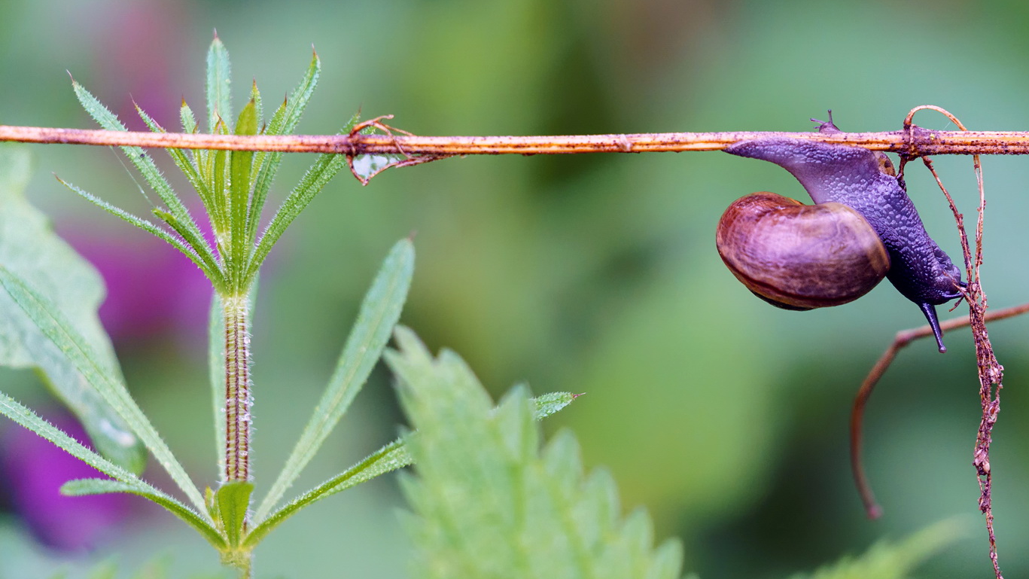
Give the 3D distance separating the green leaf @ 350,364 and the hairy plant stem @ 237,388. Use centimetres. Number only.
1.1
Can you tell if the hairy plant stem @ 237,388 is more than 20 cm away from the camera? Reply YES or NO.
NO
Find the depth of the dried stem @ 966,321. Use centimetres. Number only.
12.8
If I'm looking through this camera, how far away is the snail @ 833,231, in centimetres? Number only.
12.7
